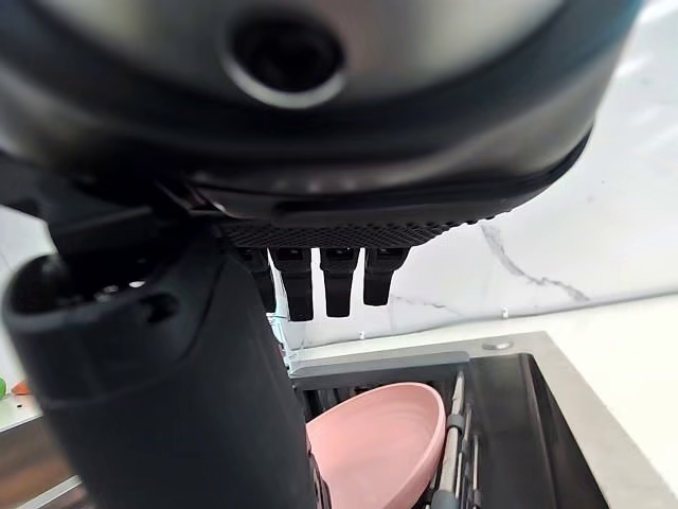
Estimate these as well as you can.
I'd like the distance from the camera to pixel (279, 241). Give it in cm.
It's 7.7 centimeters away.

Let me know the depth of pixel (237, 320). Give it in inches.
Roughly 2.4 inches.

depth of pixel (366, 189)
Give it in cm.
It's about 6.1 centimeters away.

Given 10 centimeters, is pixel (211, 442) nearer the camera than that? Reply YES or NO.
YES

